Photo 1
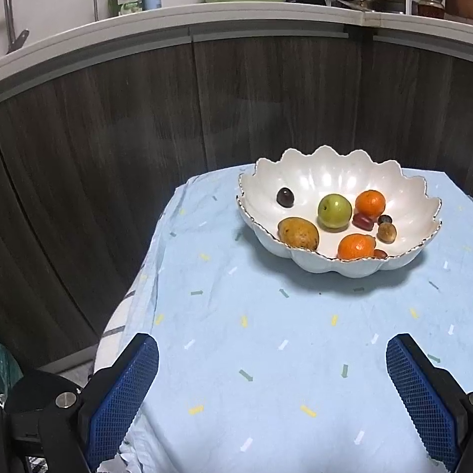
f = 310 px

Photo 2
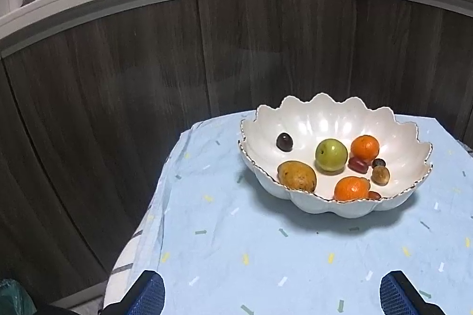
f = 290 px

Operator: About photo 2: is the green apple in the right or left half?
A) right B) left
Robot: A)
